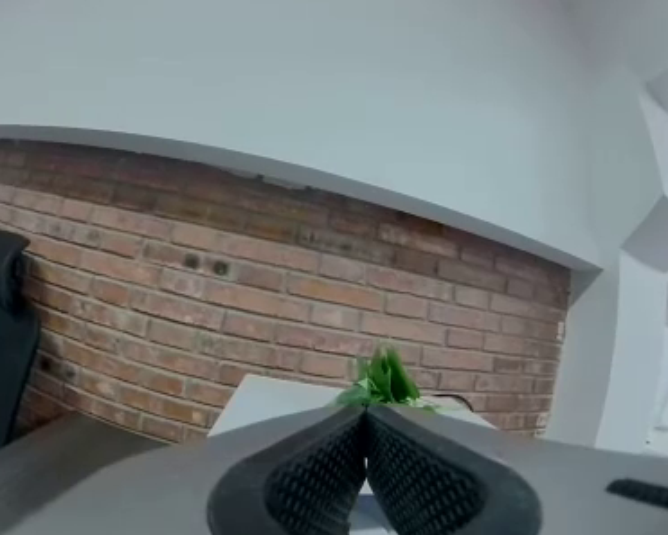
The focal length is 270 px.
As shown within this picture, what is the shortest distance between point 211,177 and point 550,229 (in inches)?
34.26

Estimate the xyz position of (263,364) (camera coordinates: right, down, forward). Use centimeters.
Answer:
(-16.0, 21.7, 58.5)

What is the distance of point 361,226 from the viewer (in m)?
0.651

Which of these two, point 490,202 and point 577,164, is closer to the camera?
point 490,202

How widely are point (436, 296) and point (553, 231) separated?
1.219 feet

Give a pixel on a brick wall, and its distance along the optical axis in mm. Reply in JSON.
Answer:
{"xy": [204, 285], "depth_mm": 590}

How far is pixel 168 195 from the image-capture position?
1.968 feet

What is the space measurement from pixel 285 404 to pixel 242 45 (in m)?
0.755

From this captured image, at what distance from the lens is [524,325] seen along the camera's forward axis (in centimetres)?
68.6

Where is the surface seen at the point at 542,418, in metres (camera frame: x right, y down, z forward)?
(0.669, 0.497, 0.659)

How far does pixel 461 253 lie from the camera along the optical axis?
682mm

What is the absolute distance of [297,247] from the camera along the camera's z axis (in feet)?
2.056

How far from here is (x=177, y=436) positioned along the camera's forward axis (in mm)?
533

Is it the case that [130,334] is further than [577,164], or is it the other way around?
[577,164]

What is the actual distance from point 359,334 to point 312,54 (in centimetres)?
67.2

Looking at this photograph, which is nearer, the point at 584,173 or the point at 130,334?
the point at 130,334

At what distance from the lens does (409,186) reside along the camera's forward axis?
1.769 feet

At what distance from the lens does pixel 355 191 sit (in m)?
0.573
